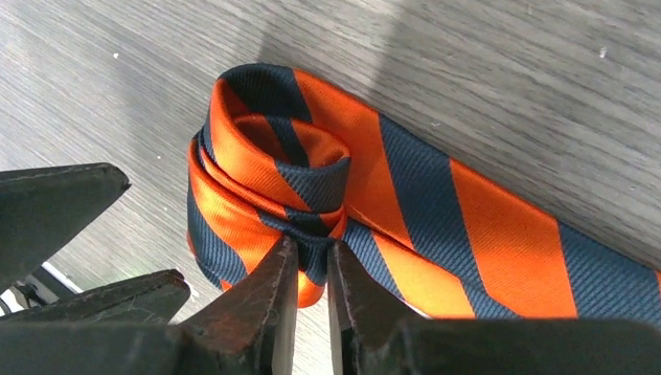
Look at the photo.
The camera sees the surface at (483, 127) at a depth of 12.0 centimetres.
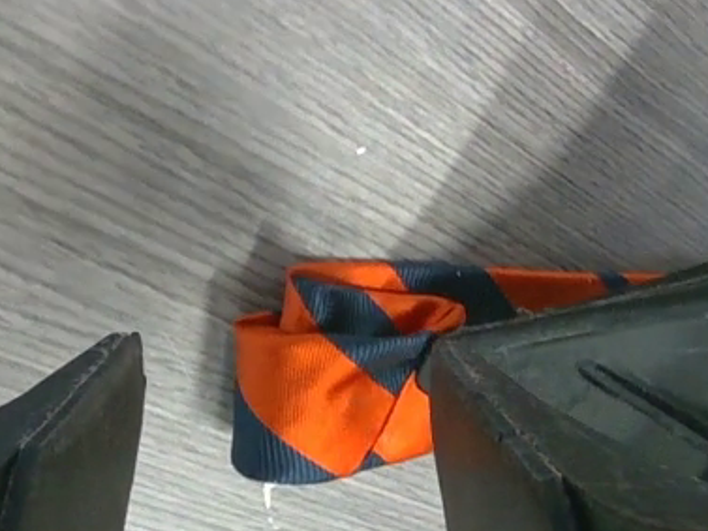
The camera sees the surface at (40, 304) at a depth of 16.5 centimetres.
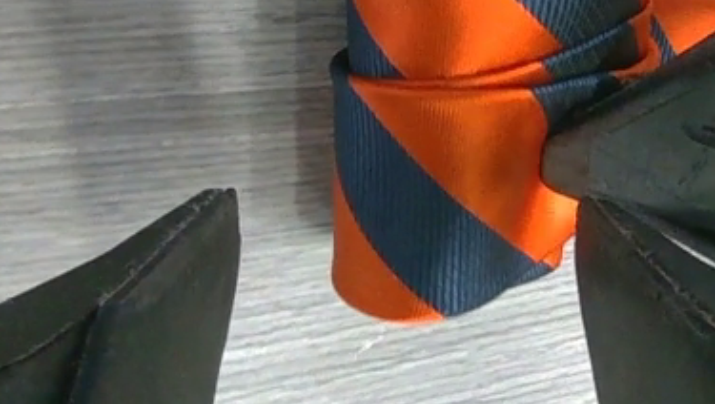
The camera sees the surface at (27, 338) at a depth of 8.4 centimetres.
